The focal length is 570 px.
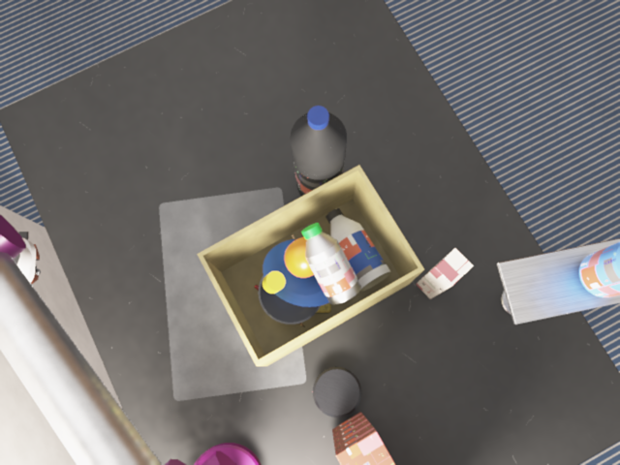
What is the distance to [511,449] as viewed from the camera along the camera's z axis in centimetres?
99.6

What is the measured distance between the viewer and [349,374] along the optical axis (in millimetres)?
997

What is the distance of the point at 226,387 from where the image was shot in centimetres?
103.0

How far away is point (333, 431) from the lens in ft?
3.168

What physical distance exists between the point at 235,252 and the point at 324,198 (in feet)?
0.593

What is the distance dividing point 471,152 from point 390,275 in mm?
293

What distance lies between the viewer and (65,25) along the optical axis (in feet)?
6.759

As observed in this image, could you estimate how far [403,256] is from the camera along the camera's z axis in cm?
95.4

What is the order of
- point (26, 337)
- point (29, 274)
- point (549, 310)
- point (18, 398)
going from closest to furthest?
point (26, 337) < point (549, 310) < point (29, 274) < point (18, 398)

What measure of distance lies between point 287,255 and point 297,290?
6.4cm

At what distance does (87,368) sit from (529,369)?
0.743 meters

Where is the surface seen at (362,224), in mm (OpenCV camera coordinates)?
(100, -16, 1090)

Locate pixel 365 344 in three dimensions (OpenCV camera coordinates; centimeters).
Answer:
(10.1, 20.4, 104.2)

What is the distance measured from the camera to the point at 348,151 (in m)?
1.127

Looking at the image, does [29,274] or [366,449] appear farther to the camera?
[29,274]

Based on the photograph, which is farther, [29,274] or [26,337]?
[29,274]

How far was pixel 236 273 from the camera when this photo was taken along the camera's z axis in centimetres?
107.4

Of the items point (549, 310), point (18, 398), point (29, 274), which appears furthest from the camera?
point (18, 398)

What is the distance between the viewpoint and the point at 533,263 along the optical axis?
77.9 cm

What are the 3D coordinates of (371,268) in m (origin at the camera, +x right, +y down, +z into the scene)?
(0.104, 0.062, 0.973)

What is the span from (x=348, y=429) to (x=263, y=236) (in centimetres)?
34.9

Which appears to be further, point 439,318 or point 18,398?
point 18,398

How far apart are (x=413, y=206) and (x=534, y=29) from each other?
50.26 inches
